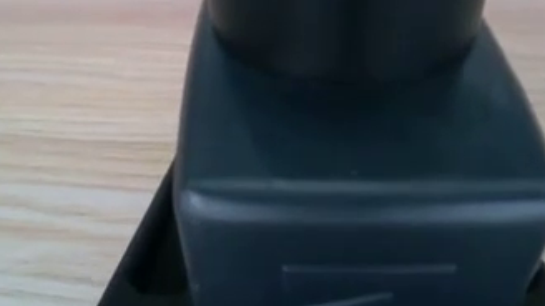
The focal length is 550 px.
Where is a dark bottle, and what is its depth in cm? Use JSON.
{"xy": [368, 185], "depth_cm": 5.4}
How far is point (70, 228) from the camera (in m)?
0.177
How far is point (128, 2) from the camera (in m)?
0.289
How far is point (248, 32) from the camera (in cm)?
6.4
